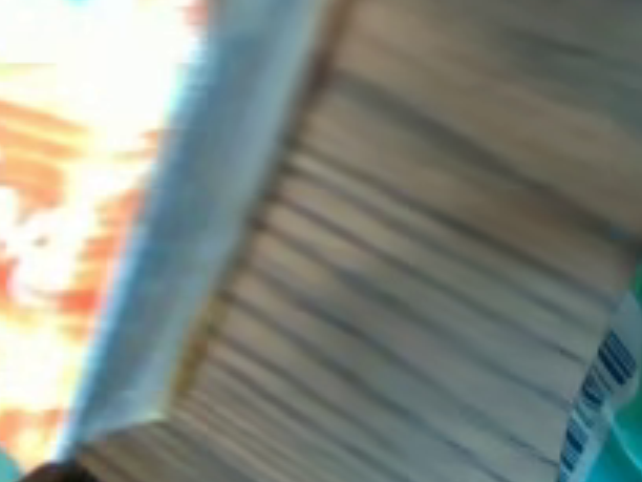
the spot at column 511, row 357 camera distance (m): 0.122
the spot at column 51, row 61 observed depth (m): 0.110
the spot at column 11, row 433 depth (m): 0.134
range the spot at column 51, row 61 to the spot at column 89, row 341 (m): 0.033
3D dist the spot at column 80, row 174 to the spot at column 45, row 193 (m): 0.006
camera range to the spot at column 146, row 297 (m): 0.126
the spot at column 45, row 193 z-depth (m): 0.116
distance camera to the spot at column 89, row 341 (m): 0.123
